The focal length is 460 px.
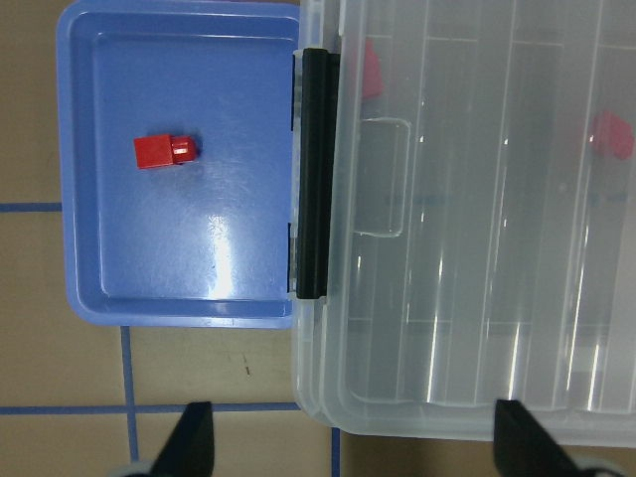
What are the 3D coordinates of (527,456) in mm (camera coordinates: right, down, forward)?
(54, 58, 122)

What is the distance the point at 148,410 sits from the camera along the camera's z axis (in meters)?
0.54

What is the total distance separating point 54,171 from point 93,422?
0.959ft

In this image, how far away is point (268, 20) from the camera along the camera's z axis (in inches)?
18.14

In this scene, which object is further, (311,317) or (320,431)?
(320,431)

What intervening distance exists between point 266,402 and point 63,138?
0.36 metres

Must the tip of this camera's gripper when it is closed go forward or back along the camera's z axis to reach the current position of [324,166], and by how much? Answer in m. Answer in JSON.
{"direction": "forward", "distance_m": 0.169}

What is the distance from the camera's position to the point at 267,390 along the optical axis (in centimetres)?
53.3

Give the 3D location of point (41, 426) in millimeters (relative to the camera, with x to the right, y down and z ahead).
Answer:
(-330, 222, 536)

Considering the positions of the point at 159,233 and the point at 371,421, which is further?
the point at 159,233

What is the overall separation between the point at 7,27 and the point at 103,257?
0.856 ft

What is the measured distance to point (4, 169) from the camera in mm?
497

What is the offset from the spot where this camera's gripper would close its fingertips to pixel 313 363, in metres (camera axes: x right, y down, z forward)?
(-0.018, 0.037, 0.189)

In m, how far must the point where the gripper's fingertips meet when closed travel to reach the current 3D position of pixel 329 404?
0.20

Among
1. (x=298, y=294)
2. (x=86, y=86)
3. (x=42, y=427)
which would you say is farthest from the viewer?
(x=42, y=427)

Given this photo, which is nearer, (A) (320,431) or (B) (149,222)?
(B) (149,222)

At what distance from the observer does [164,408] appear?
53.5 centimetres

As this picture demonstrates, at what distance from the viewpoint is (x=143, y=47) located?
483mm

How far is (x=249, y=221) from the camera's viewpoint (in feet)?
1.67

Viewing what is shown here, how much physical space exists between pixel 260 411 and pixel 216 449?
7.1cm

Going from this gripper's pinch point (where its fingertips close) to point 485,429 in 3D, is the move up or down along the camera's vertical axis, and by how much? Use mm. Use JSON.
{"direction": "down", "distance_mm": 88}

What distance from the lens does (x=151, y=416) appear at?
53.6 cm

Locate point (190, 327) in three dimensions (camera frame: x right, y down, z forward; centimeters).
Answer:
(-14.5, 9.9, 50.7)

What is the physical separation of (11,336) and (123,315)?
146 millimetres

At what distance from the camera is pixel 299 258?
1.102 feet

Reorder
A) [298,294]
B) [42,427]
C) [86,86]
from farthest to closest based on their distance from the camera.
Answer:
1. [42,427]
2. [86,86]
3. [298,294]

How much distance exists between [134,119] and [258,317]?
9.90 inches
